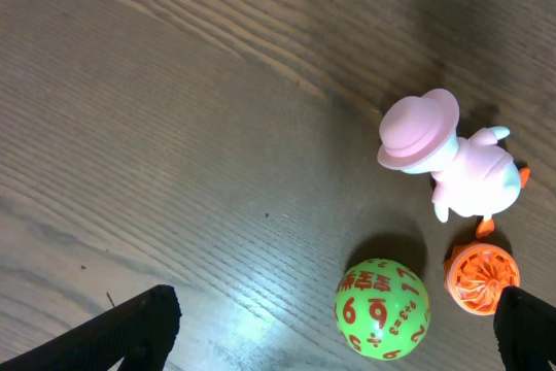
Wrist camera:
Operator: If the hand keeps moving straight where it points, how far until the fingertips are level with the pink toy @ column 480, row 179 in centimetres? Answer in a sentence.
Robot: Counting only the direction the gripper points, the pink toy @ column 480, row 179 is ahead of the jaw tips by 13.1 cm.
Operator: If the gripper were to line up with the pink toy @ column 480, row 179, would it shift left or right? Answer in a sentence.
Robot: In this image, the pink toy @ column 480, row 179 sits on the gripper's right.
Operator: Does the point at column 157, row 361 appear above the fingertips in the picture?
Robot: No.
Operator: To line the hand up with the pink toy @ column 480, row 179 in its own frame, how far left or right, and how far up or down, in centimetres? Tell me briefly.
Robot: Shift 10.1 cm to the right and 2.2 cm down.
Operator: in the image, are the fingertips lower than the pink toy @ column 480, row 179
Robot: Yes.
